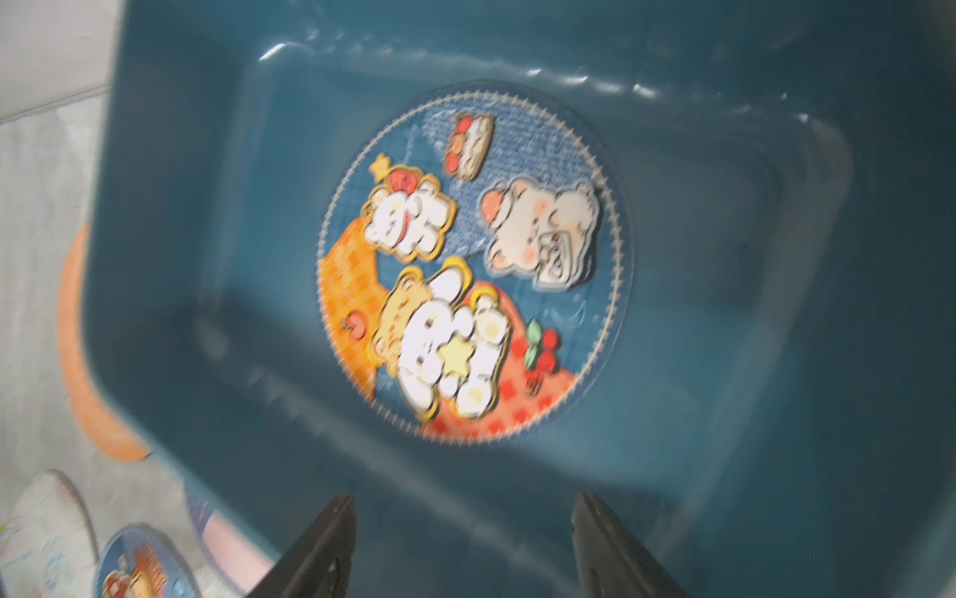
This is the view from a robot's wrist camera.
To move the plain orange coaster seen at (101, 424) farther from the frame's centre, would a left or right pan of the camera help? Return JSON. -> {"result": "right"}
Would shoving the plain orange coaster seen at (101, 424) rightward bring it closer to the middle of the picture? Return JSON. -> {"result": "yes"}
